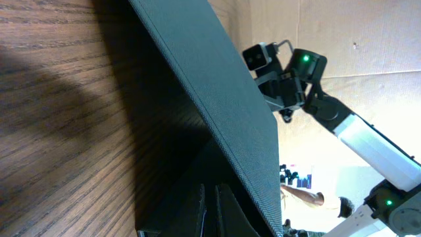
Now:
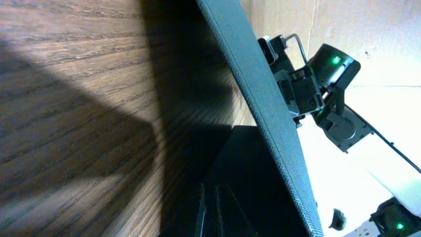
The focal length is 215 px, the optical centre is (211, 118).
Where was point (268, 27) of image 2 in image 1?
[256, 26]
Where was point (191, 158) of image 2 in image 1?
[168, 158]
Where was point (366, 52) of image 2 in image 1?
[354, 43]
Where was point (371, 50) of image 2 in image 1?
[359, 40]
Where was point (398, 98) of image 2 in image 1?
[390, 85]
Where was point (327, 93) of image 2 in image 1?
[311, 86]
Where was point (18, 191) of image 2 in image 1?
on the gripper
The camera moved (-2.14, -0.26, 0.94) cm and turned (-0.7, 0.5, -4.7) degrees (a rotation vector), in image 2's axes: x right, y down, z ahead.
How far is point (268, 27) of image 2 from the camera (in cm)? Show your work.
Same point in image 1: (256, 26)
Lens distortion: small
Corrected for the turn = (256, 26) rotated by (0.7, -0.5, 4.7) degrees = (262, 27)
Shift in x = 262 − 268 = -6 px, too small to triangulate
Depth ≈ 81.8 cm
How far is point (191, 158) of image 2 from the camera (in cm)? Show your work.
Same point in image 1: (168, 158)
Lens distortion: small
Corrected for the turn = (168, 158) rotated by (0.7, -0.5, 4.7) degrees = (163, 152)
Shift in x = 163 − 191 = -28 px
Pixels from centre = 163 − 211 = -48 px
Depth = (focal length × move right − pixels from centre × move ahead) ÷ shift = (215 × (-2.14) − (-48) × 0.94) ÷ (-28) = (-460.1 − (-45.12)) ÷ (-28) = -414.98 ÷ (-28) = 14.8 cm
